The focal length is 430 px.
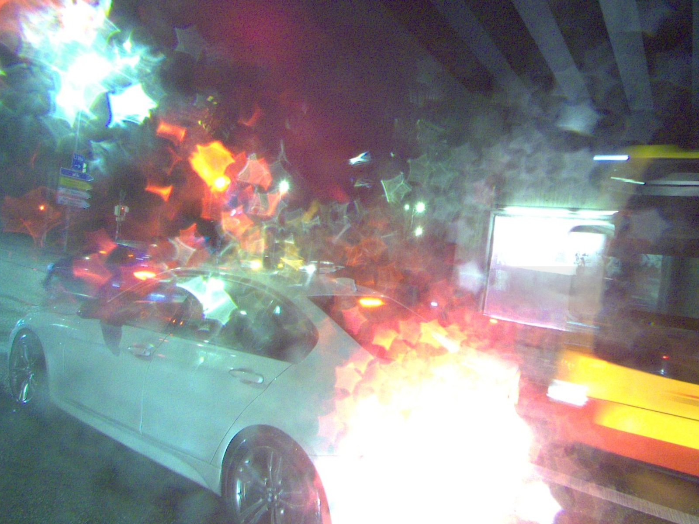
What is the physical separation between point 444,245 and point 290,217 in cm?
6277

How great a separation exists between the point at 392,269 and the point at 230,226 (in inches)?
256

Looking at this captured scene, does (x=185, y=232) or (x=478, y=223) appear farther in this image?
(x=185, y=232)

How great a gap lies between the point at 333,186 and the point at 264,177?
178 ft

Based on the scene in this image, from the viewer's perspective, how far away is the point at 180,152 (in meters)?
67.4

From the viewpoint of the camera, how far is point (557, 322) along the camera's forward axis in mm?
9858

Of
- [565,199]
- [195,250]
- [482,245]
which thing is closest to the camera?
[565,199]

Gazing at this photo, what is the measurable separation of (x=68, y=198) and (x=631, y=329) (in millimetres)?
28266

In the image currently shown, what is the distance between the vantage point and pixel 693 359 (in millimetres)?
3492

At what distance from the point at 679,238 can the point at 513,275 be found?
280 inches

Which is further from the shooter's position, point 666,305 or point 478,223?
point 478,223

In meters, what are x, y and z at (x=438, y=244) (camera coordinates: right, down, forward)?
(3.57, -0.65, 17.18)

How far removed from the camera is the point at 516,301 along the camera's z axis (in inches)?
407

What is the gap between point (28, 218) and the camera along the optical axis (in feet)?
149

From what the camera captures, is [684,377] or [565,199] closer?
[684,377]

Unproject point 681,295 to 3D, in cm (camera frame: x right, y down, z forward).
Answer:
(270, 26, 342)

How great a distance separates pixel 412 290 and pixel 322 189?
1817 cm

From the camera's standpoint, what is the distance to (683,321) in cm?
340

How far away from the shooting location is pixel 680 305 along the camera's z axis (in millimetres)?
3438

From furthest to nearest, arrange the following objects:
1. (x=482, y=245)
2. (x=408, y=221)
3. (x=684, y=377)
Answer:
(x=408, y=221) > (x=482, y=245) > (x=684, y=377)

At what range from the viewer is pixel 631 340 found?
3591mm

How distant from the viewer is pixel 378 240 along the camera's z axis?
228 feet

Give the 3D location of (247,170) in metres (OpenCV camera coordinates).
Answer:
(-14.97, -12.83, 64.13)
